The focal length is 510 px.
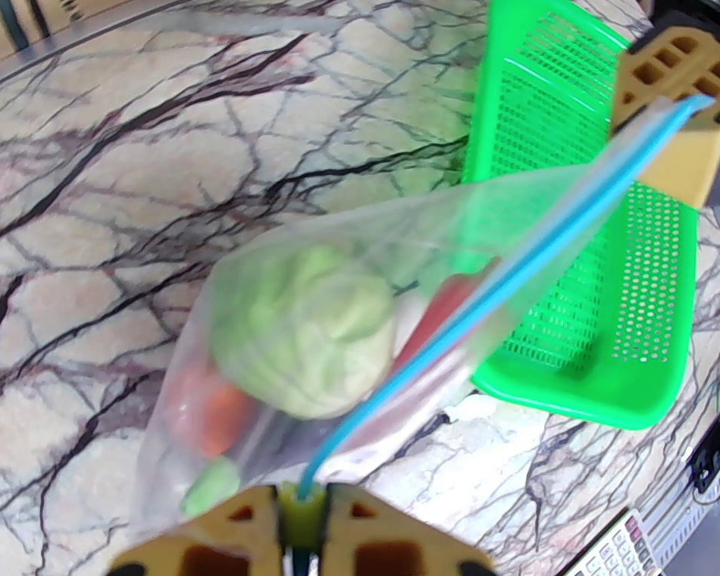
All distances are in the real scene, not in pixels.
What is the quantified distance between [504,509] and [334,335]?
12.08 inches

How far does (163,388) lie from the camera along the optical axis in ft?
1.034

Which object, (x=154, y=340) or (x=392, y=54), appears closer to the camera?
(x=154, y=340)

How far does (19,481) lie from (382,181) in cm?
38.5

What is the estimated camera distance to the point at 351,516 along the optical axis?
7.9 cm

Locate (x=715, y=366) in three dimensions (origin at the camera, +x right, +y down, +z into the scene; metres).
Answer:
(0.486, 0.113, 0.536)

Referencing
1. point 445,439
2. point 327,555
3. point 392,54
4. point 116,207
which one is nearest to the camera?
point 327,555

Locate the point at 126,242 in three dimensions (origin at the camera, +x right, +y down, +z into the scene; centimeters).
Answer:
(-17.4, -3.3, 35.0)

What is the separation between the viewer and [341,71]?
1.382 feet

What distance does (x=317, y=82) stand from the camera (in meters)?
0.413

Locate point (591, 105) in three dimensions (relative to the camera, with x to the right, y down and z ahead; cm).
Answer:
(26.8, -19.8, 49.8)

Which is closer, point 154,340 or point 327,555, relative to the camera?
point 327,555

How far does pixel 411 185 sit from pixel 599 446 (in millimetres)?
325

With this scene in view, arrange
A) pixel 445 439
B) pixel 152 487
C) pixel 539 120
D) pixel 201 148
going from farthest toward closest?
1. pixel 539 120
2. pixel 445 439
3. pixel 201 148
4. pixel 152 487

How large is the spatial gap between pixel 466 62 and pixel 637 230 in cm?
24.5

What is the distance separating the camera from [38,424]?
31.2 centimetres

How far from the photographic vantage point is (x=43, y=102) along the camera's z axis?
1.114 feet

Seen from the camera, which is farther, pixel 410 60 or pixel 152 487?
pixel 410 60

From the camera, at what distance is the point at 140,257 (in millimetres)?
352

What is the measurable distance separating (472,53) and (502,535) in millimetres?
469

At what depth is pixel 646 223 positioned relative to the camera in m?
0.451

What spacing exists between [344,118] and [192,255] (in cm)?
17.2

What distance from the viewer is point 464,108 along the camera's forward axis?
45.4cm
